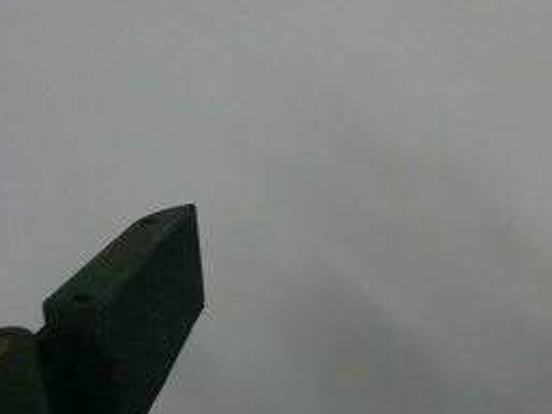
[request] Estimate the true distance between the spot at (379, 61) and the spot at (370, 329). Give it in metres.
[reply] 0.116 m.
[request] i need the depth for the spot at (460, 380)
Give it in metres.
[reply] 0.131 m.
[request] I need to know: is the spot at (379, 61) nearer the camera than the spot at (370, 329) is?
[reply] No.
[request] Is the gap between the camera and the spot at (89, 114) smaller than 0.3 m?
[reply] Yes.
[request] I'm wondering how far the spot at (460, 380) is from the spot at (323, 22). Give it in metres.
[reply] 0.155 m.
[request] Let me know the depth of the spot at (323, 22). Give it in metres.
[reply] 0.204 m.
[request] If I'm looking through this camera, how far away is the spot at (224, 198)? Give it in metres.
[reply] 0.154 m.
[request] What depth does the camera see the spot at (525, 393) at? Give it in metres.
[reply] 0.130 m.
